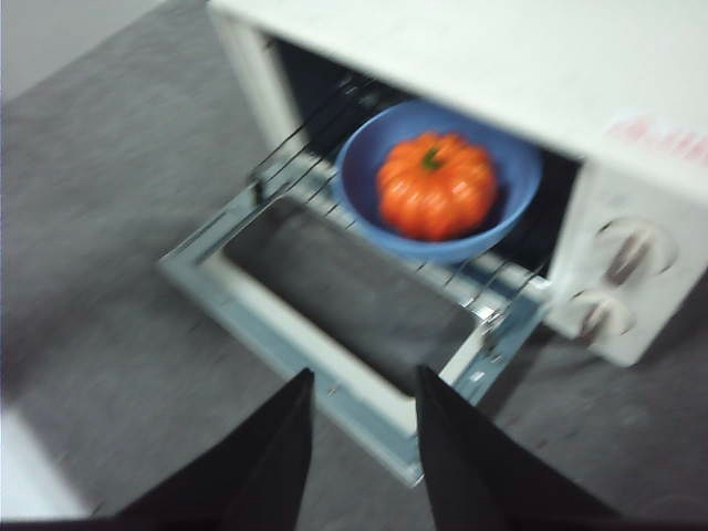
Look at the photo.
Question: How do pixel (220, 483) and the pumpkin compare, which is closer to the camera?
Answer: pixel (220, 483)

Question: Depth reading at pixel (412, 238) in mm? Just the number.
Answer: 346

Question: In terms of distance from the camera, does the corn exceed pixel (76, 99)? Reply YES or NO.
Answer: Not visible

